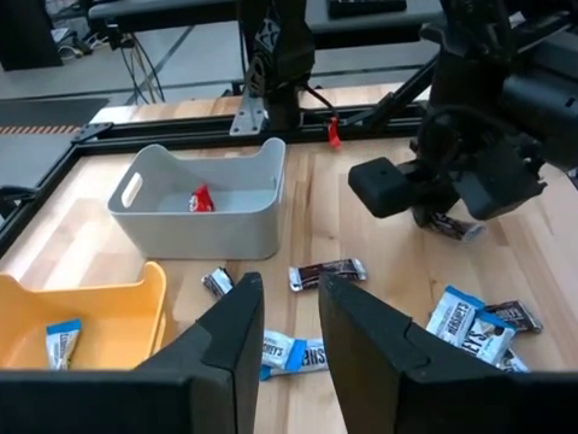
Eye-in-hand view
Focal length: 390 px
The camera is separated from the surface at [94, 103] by 278.8cm.
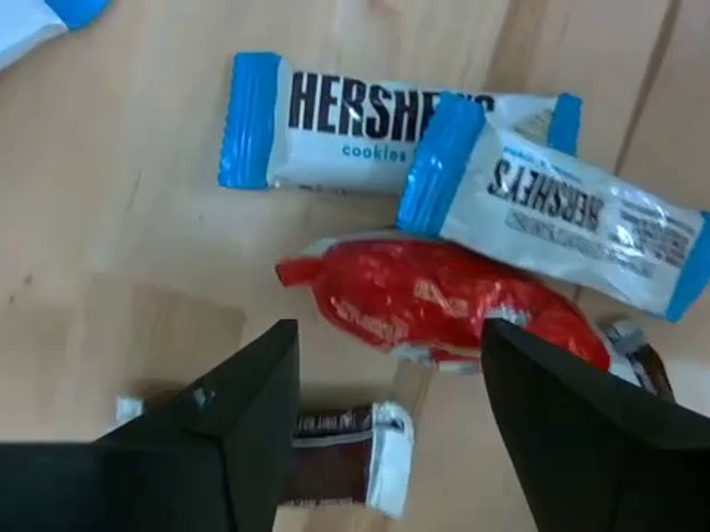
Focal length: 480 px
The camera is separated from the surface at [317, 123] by 11.7cm.
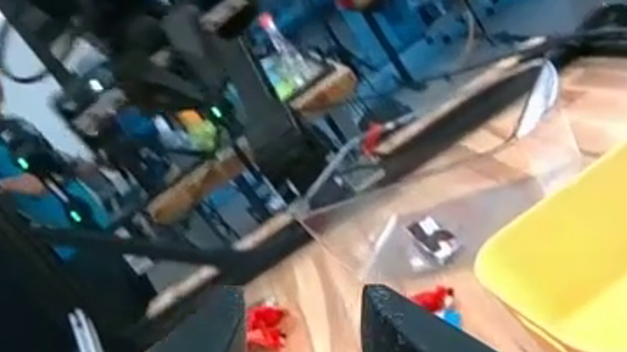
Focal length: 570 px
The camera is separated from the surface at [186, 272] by 90.7cm.
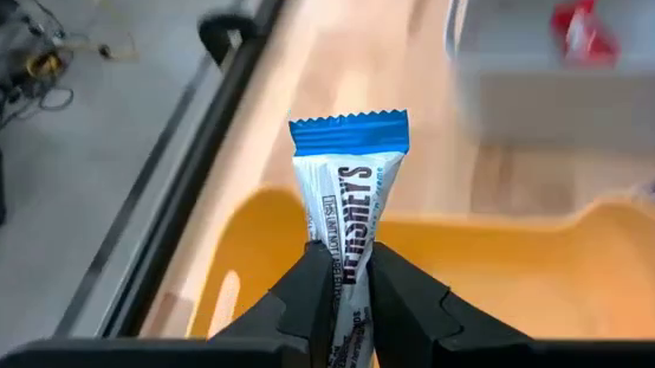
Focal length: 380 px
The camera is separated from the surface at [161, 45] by 195.7cm.
